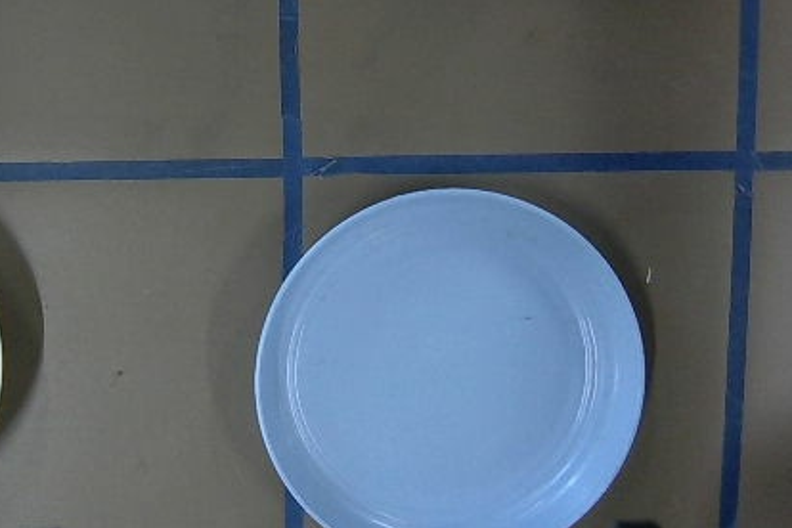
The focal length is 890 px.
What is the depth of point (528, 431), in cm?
48.0
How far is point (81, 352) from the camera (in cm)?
48.2
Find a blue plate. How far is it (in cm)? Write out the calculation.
Position in the image: (450, 377)
Edges: (257, 379), (643, 379)
Size in the image = 643 - 257 = 386 px
Real size ≈ 20.0 cm
Depth = focal length × real size / size in the image = 890 × 20.0 / 386 = 46.1 cm
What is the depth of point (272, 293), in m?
0.480
